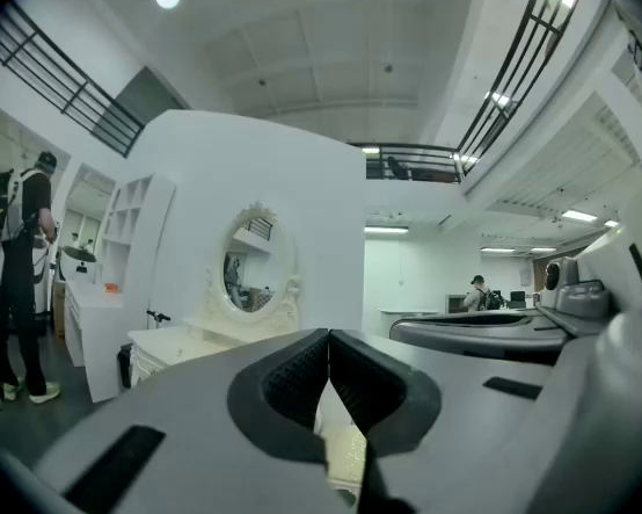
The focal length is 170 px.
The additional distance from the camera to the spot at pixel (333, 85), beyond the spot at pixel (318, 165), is 2.04m.
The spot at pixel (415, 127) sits 3.66m from the camera.
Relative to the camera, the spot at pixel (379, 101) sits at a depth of 3.30m.
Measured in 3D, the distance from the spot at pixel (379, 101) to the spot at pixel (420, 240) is 3.65m.
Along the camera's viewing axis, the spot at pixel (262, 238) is 1.03m out.
